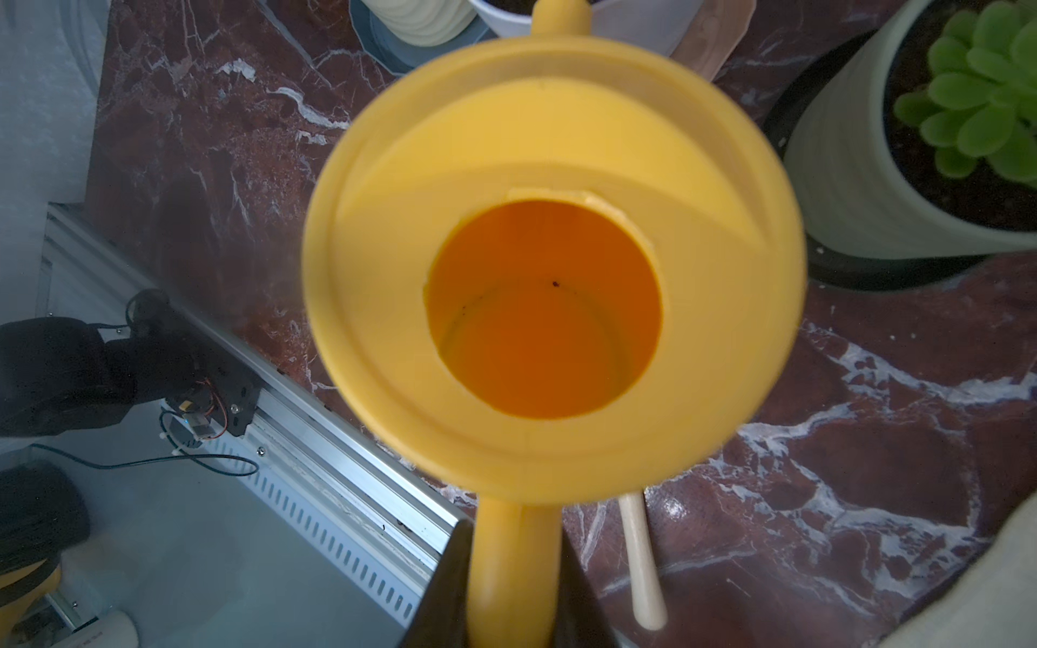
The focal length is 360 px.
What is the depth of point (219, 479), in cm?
42.2
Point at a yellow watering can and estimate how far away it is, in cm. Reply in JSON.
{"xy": [549, 158], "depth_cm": 7.0}
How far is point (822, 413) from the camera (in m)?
0.226
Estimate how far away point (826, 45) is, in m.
0.208
